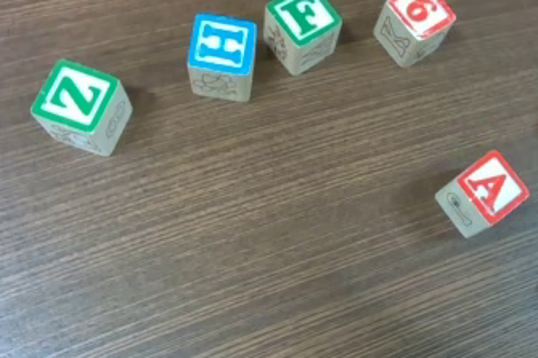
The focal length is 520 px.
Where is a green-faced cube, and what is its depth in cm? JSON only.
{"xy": [302, 20], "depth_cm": 26.7}
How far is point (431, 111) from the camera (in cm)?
30.0
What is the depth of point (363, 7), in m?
0.312
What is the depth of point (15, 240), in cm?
24.4
